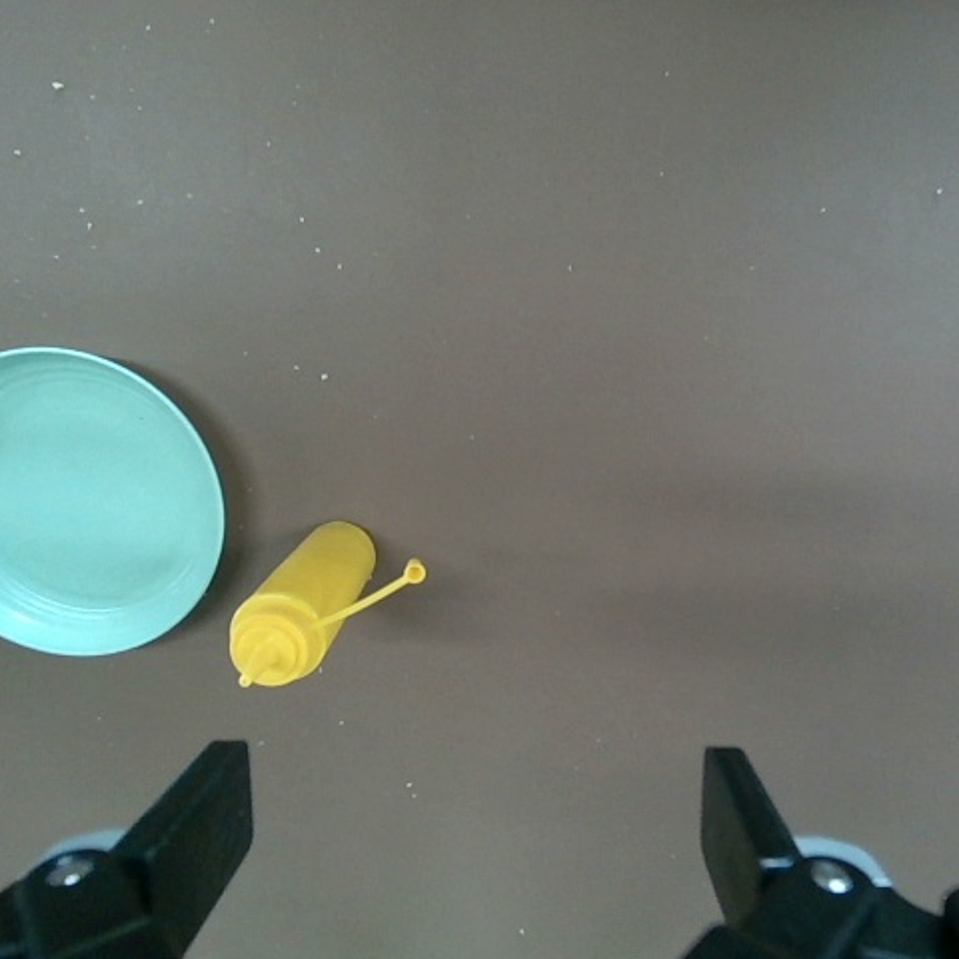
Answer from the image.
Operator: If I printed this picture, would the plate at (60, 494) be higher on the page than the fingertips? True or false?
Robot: true
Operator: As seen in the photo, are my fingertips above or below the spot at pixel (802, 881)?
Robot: above
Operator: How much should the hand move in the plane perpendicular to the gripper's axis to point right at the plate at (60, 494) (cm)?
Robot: 29.3 centimetres to the left; 1.4 centimetres up
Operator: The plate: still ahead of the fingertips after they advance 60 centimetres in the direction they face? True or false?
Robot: false
